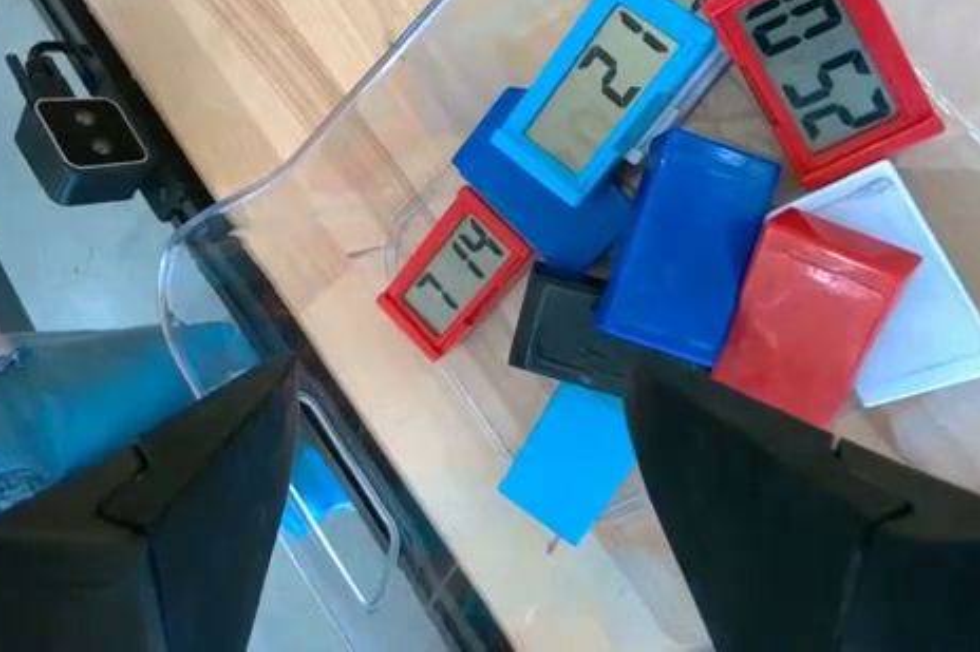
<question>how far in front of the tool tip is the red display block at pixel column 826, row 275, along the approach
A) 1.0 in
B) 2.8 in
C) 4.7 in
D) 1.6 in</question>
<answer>B)</answer>
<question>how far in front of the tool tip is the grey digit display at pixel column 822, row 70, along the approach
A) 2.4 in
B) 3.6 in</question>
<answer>B)</answer>
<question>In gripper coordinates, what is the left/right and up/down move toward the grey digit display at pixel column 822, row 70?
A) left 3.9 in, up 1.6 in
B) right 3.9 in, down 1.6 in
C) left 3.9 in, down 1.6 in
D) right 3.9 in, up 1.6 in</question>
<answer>D)</answer>
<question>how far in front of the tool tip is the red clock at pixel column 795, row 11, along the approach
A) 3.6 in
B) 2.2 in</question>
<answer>A)</answer>
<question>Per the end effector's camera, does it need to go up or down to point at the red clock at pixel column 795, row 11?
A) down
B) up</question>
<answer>B)</answer>
